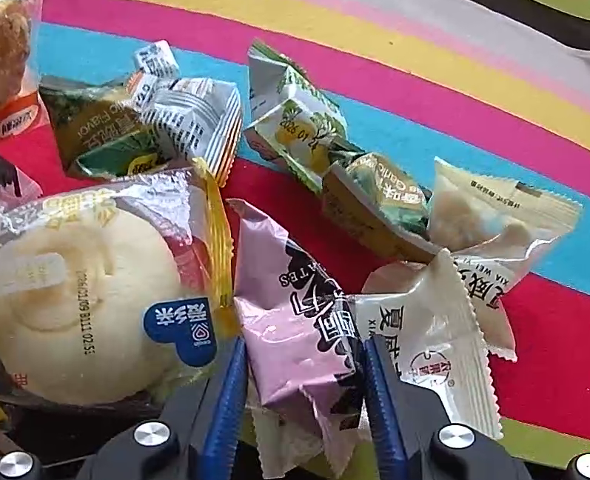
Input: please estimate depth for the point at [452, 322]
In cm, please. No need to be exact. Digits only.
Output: 14
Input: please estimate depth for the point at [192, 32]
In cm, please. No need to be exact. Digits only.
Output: 27
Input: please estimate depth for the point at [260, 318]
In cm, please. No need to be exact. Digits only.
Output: 12
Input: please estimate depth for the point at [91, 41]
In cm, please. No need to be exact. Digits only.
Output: 26
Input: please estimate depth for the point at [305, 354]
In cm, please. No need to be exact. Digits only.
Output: 11
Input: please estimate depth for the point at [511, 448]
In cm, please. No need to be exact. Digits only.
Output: 14
